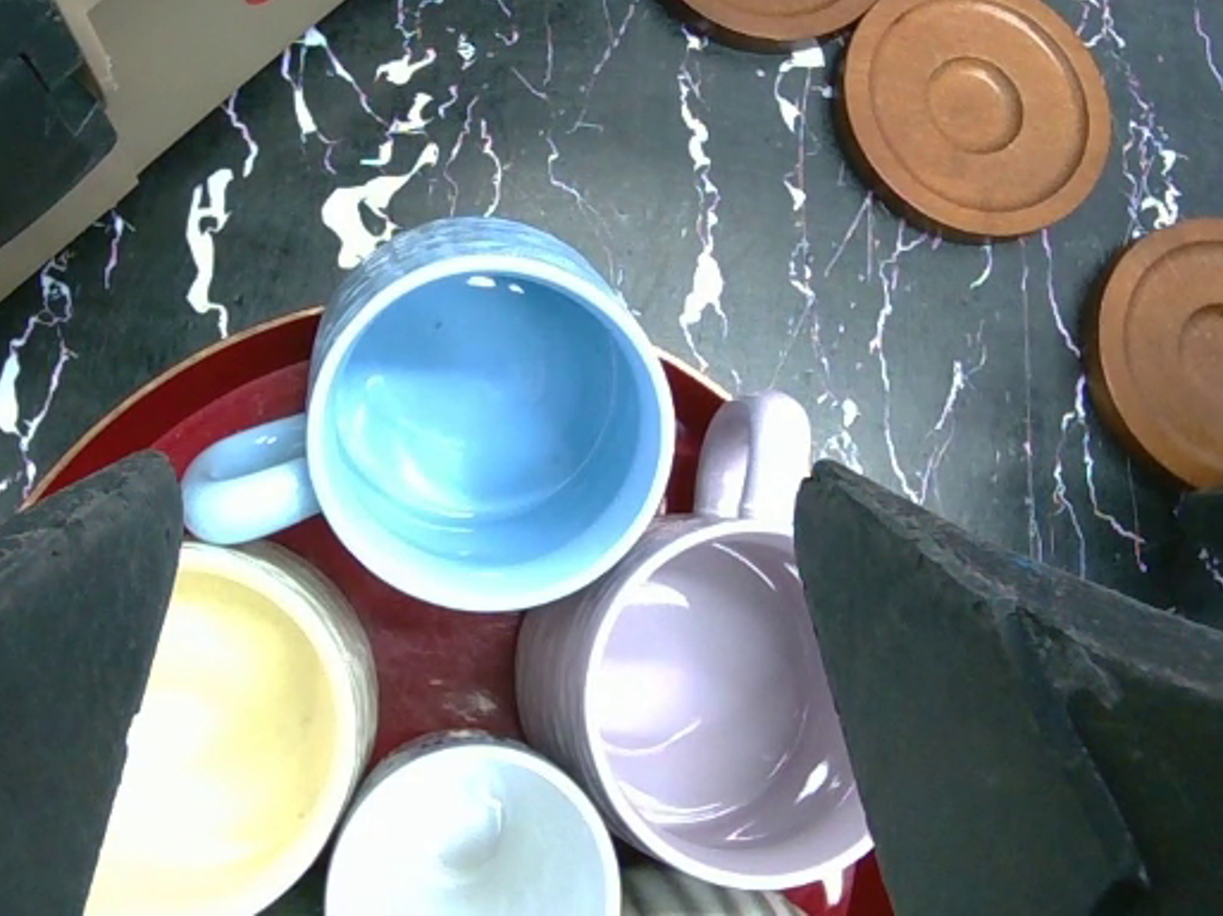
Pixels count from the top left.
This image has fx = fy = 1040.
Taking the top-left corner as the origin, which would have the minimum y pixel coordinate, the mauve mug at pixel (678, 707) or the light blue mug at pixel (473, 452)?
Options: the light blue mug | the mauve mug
the light blue mug
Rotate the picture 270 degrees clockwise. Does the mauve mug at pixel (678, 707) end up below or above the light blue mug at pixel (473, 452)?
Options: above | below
above
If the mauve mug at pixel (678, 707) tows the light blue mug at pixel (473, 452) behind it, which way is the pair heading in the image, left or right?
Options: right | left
right
